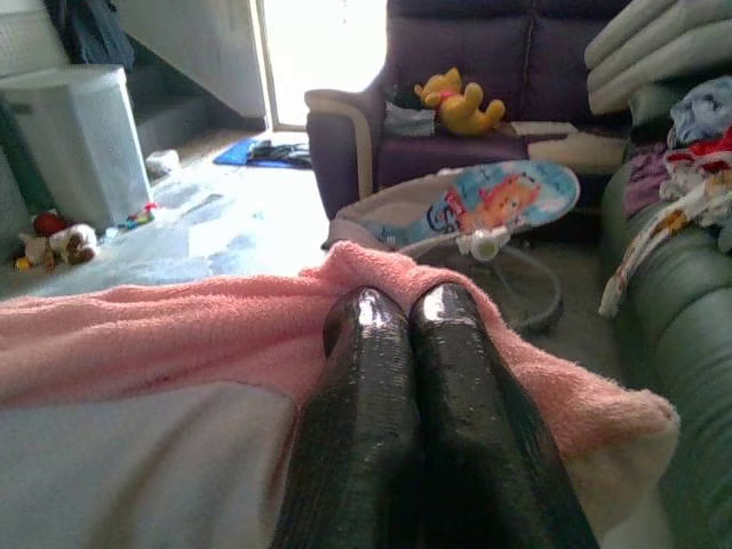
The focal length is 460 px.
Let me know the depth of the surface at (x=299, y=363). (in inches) 4.1 in from the camera.
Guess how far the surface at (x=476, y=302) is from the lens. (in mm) About 91 mm from the camera.
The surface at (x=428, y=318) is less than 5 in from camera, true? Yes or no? Yes.
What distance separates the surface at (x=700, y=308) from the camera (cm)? About 70.1 cm from the camera.
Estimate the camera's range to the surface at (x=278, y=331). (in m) 0.107 m.
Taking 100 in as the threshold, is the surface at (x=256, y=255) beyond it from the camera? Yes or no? No.
